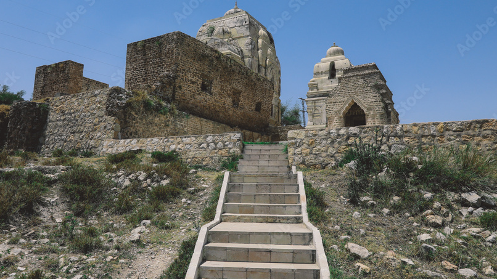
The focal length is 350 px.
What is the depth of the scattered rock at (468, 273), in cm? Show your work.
Endpoints: (457, 272), (476, 272)
Real size ≈ 25.3 cm
Apparent size = 476 - 457 = 19 px
Depth = focal length × real size / apparent size = 350 × 25.3 / 19 = 466.1 cm
